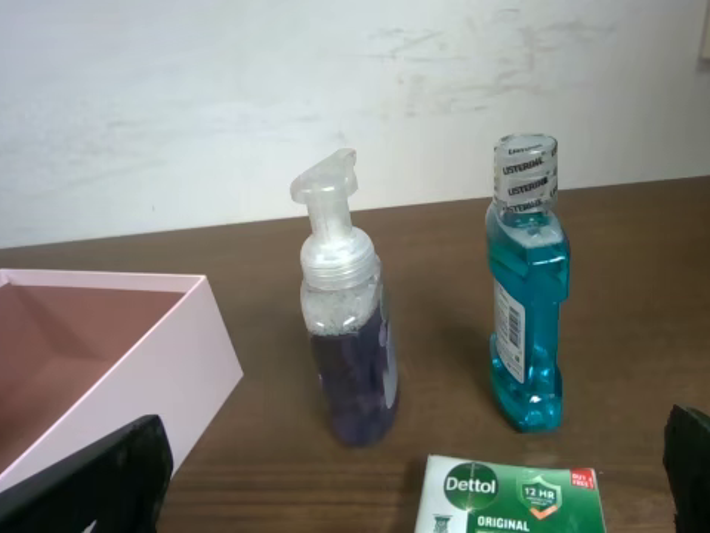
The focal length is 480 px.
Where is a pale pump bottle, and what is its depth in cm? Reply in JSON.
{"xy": [342, 286], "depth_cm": 25.2}
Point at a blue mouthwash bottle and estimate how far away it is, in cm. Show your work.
Location: (530, 253)
Edges: (495, 284), (569, 281)
Size in pixels = √((569 − 495)² + (284 − 281)²) = 74 px
Real size ≈ 3.9 cm
Depth = focal length × real size / size in pixels = 480 × 3.9 / 74 = 25.3 cm
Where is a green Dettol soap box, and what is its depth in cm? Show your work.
Location: (484, 496)
Edges: (422, 494), (598, 494)
Size in pixels = 598 − 422 = 176 px
Real size ≈ 8.5 cm
Depth = focal length × real size / size in pixels = 480 × 8.5 / 176 = 23.2 cm
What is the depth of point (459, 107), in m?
0.562
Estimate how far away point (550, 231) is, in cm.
23.7
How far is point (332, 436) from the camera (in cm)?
31.5
